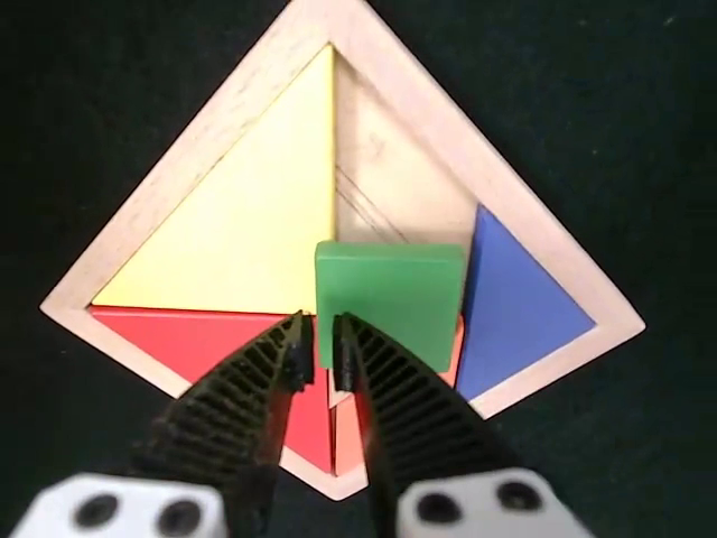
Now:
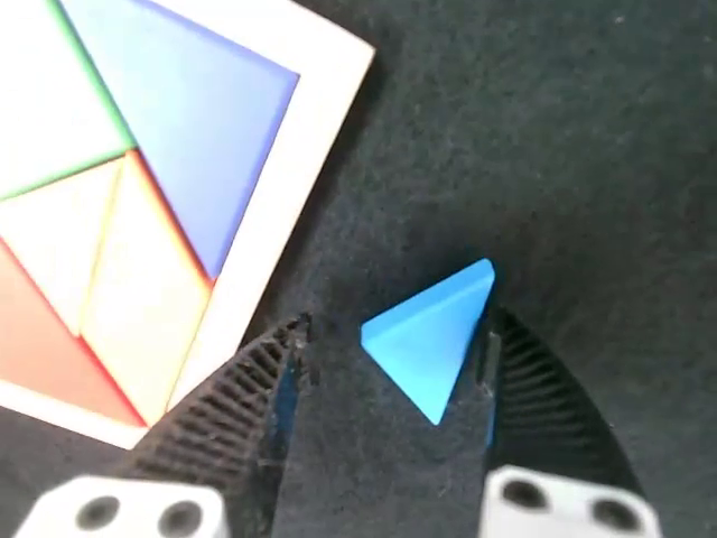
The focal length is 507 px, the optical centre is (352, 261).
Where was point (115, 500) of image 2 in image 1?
on the gripper
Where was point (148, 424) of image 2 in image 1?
[336, 467]
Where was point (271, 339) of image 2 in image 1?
on the gripper
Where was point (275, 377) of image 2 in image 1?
on the gripper
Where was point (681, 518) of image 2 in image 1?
out of view
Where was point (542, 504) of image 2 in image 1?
on the gripper
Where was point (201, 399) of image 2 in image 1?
on the gripper
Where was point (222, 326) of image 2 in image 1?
hidden
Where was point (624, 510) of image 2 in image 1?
on the gripper
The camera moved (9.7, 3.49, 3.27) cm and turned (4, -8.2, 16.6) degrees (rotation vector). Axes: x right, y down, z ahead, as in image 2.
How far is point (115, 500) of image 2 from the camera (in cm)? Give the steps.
In image 1: it moves with the camera, so can't triangulate
Depth: about 7.6 cm
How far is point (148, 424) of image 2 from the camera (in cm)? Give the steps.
In image 1: (336, 467)
Lens distortion: small
Corrected for the turn = (336, 467) rotated by (-4, 8.2, -16.6) degrees = (476, 497)
Disparity in x = 476 - 148 = 328 px
Pixels from centre = 476 - 352 = 124 px
Depth = (focal length * move right - pixels from centre * move ahead) / disparity = (507 * 9.7 - 124 * 3.27) / 328 = (4917.9 - 405.48) / 328 = 4512.42 / 328 = 13.8 cm
